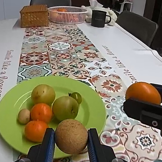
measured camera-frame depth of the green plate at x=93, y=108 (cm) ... 32
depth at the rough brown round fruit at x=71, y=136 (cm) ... 11
